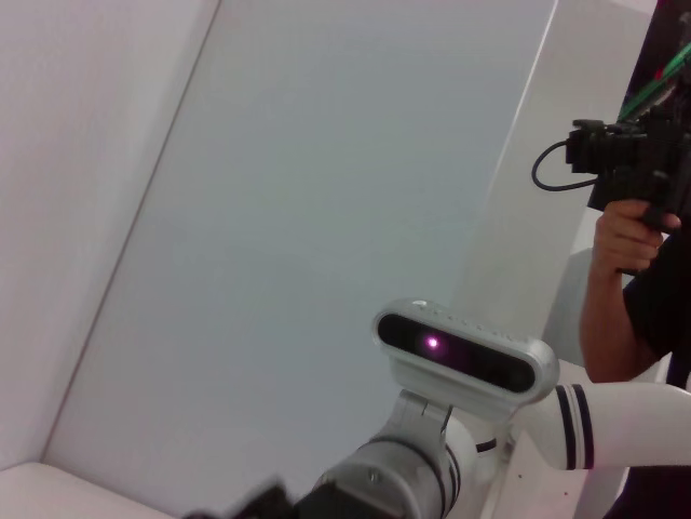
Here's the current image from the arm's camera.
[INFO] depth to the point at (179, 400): 0.718 m.
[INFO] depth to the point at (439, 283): 0.715 m.
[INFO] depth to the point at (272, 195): 0.726 m.
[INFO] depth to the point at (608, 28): 1.765 m.
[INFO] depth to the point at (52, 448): 0.722 m.
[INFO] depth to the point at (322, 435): 0.710 m.
